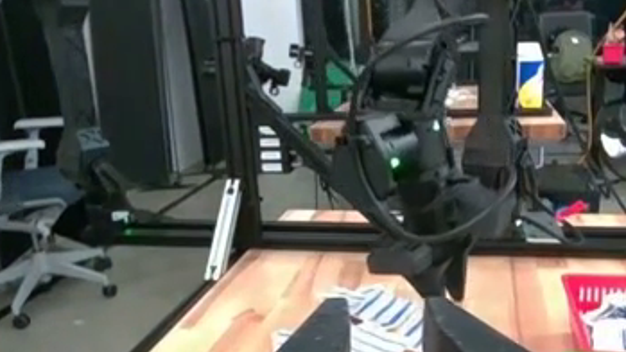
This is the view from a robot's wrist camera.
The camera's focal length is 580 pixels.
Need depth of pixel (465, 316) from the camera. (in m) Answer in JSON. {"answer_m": 0.09}
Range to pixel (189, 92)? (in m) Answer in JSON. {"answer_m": 4.13}
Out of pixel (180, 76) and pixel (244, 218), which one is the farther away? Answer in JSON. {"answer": "pixel (180, 76)"}
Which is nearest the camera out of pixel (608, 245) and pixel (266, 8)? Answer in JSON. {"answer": "pixel (608, 245)"}
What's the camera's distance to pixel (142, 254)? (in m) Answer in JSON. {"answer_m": 3.25}
